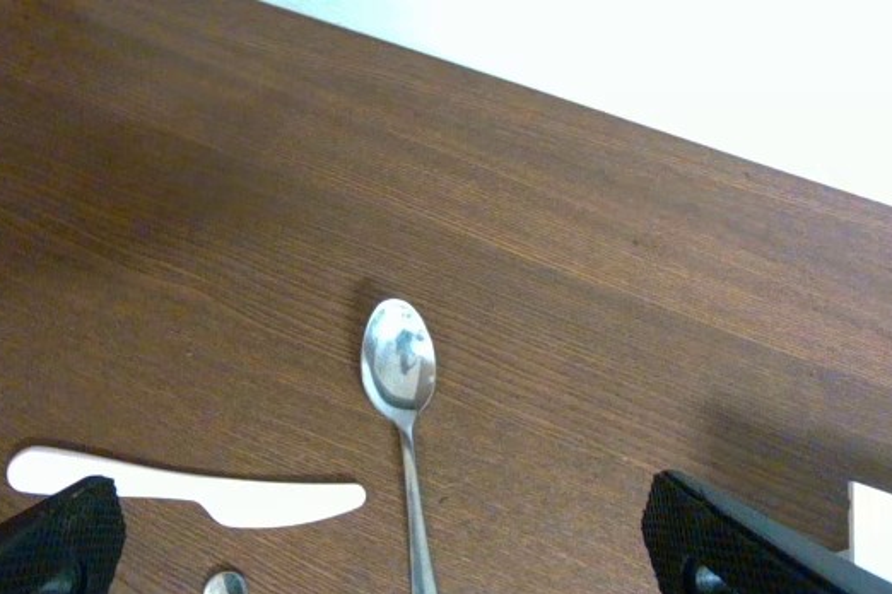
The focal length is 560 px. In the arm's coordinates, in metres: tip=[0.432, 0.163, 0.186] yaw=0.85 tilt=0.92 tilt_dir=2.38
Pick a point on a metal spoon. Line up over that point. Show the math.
Metal spoon: at (399, 355)
Spot straight below the gripper: (363, 557)
Gap right in the image ~ 0.016 m
Gap up in the image ~ 0.097 m
Image right, in the arm's axes = (cos(yaw), sin(yaw)) = (cos(0.85), sin(0.85)) = (0.660, 0.751)
Image up, in the arm's axes = (-sin(yaw), cos(yaw)) = (-0.751, 0.660)
Move = gap right * image right + gap up * image up = 0.016 * (0.660, 0.751) + 0.097 * (-0.751, 0.660) = (-0.062, 0.076) m
Goal = tip + move = (0.432, 0.163) + (-0.062, 0.076) = (0.370, 0.239) m
Distance to move = sqrt((-0.062)**2 + 0.076**2) = 0.098 m
Lined up before the move (within 0.02 m)? 0.098 >= 0.02, so no
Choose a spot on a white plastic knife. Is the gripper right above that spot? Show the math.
White plastic knife: at (246, 504)
Spot straight below the gripper: (363, 557)
Gap right in the image ~ -0.058 m
Gap up in the image ~ 0.024 m
Image right, in the arm's axes = (cos(yaw), sin(yaw)) = (cos(0.85), sin(0.85)) = (0.660, 0.751)
Image up, in the arm's axes = (-sin(yaw), cos(yaw)) = (-0.751, 0.660)
Move = gap right * image right + gap up * image up = -0.058 * (0.660, 0.751) + 0.024 * (-0.751, 0.660) = (-0.056, -0.028) m
Goal = tip + move = (0.432, 0.163) + (-0.056, -0.028) = (0.376, 0.135) m
Distance to move = sqrt((-0.056)**2 + (-0.028)**2) = 0.063 m
Lined up (within 0.02 m)? 0.063 >= 0.02, so no
